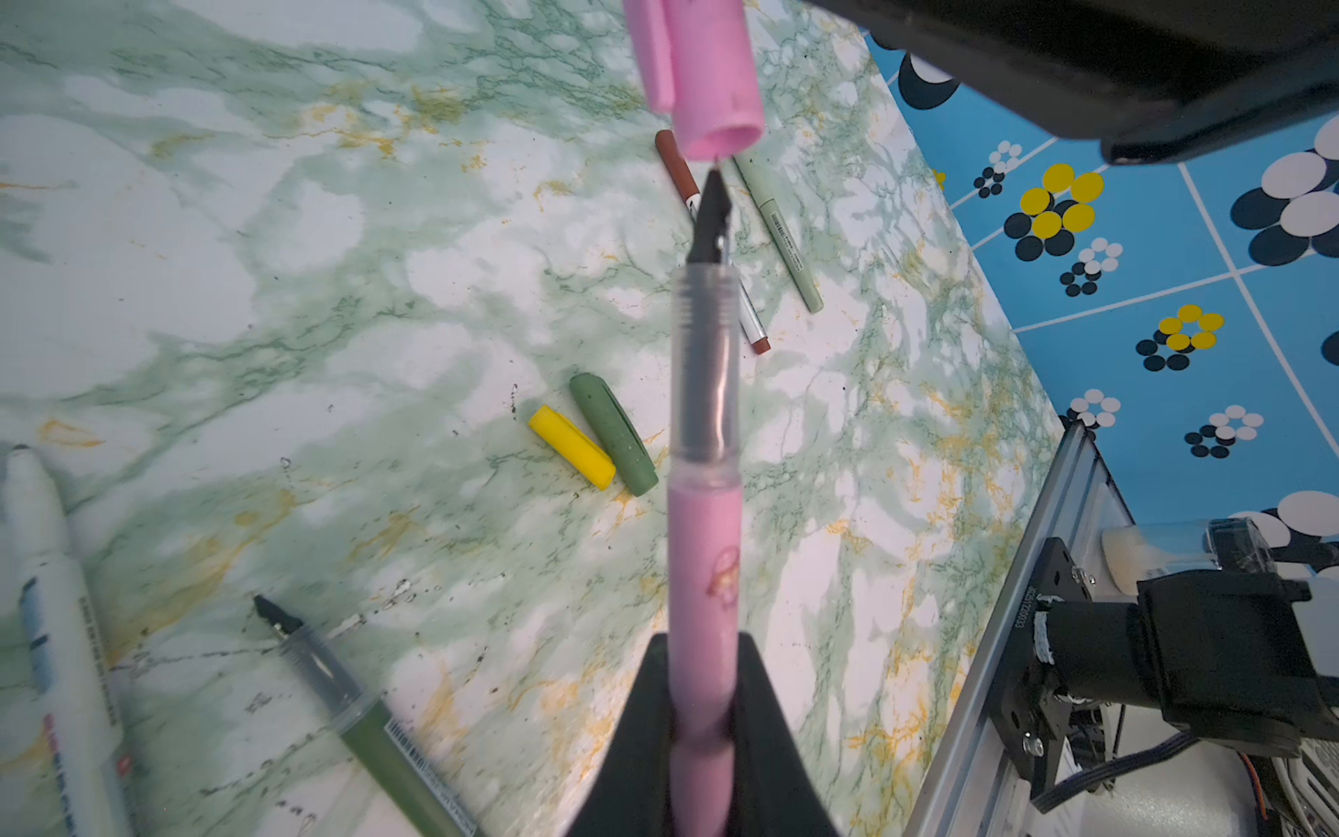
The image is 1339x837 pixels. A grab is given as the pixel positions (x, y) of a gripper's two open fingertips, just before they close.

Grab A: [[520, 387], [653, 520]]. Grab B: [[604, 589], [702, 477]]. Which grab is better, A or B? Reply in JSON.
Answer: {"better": "A", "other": "misses"}

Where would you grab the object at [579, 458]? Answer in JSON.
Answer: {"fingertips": [[559, 496], [635, 396]]}

